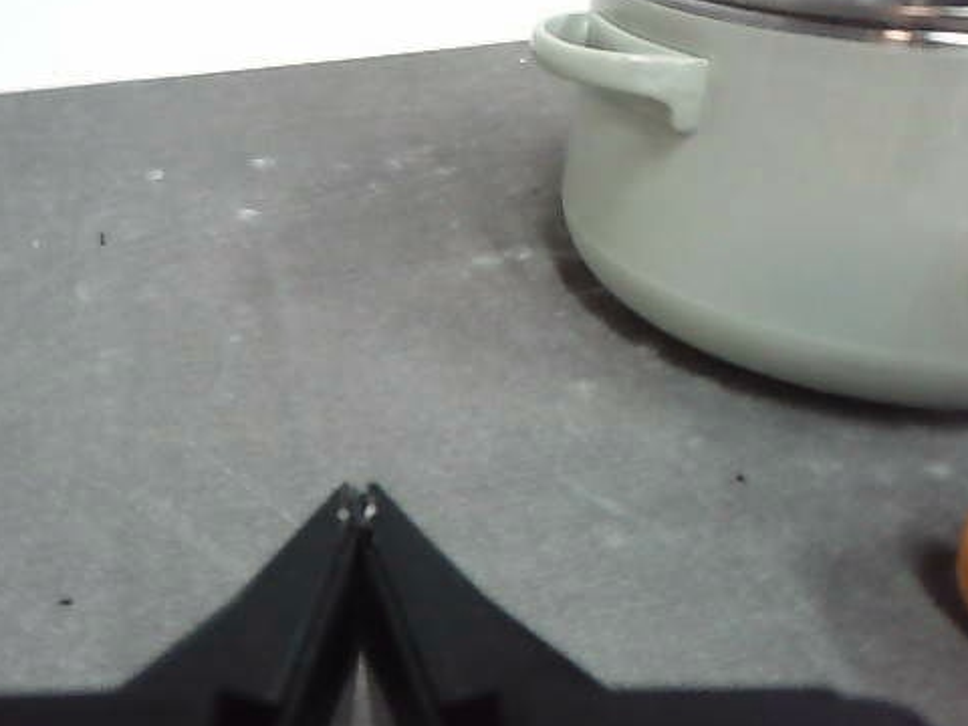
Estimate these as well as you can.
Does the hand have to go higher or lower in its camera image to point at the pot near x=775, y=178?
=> Up
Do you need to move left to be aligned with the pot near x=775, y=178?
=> No
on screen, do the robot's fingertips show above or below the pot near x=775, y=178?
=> Below
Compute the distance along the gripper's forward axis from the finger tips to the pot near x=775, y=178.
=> 17.3 centimetres
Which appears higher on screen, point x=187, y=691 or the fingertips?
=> The fingertips
